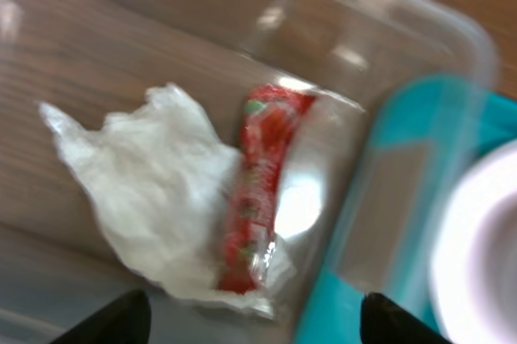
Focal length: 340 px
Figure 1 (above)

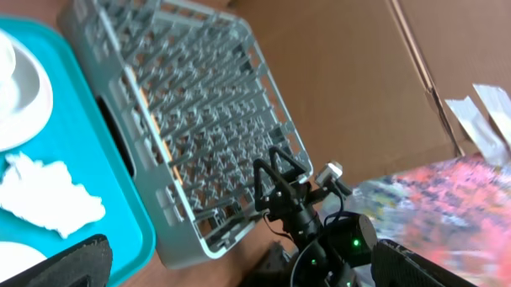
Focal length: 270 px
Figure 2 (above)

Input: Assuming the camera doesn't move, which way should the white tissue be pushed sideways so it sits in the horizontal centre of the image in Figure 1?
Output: Right
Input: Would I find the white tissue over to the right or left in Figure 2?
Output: Left
